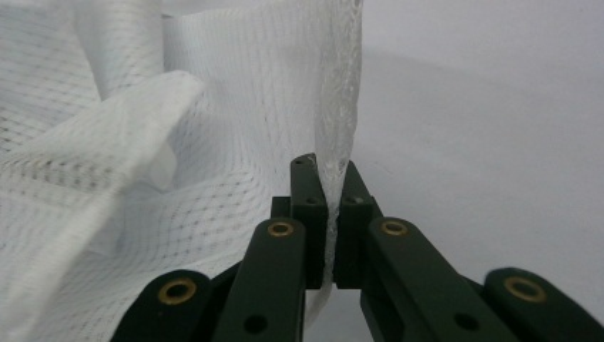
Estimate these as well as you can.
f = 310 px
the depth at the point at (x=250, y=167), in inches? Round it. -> 6 inches, roughly.
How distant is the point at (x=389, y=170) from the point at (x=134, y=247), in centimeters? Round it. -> That's roughly 13 centimeters.
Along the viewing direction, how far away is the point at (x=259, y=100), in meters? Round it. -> I'd estimate 0.16 meters.
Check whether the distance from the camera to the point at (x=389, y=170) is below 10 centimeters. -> no
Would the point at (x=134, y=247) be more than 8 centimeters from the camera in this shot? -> yes
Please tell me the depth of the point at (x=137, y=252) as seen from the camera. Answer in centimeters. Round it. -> The depth is 15 centimeters.
